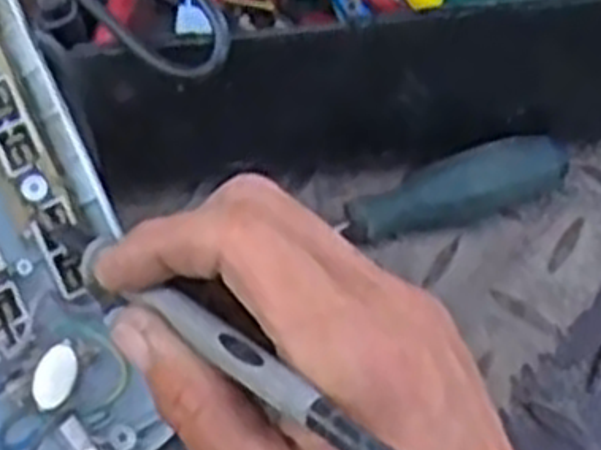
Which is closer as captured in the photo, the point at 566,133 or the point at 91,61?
the point at 91,61

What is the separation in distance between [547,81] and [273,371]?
0.16 meters

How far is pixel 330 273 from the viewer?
314 millimetres

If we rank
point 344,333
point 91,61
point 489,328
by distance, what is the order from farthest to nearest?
point 489,328 → point 91,61 → point 344,333

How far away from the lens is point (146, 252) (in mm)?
323

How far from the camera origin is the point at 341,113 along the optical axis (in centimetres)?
40.2

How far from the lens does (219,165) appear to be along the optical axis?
1.392ft

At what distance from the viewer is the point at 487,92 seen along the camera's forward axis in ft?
1.32

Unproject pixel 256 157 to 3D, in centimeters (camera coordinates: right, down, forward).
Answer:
(-1.6, -2.4, 42.0)

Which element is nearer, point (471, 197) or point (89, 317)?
point (89, 317)

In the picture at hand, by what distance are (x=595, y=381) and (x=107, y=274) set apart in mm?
166

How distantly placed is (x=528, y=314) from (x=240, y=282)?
5.40 inches

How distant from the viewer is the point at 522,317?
0.41 metres

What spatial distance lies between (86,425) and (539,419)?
0.14 metres

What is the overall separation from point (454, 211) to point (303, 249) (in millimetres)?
116

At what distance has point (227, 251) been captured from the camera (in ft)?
1.01

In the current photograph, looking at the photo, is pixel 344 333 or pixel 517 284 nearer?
pixel 344 333

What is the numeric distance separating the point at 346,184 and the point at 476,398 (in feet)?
0.42

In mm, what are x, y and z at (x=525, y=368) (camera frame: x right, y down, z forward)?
(73, 46, 399)

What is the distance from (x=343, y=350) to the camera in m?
0.30

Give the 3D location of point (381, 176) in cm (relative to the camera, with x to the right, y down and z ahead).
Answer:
(2.9, -1.8, 43.7)

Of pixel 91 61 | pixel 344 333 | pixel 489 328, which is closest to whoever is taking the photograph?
pixel 344 333

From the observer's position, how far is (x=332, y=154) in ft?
1.41
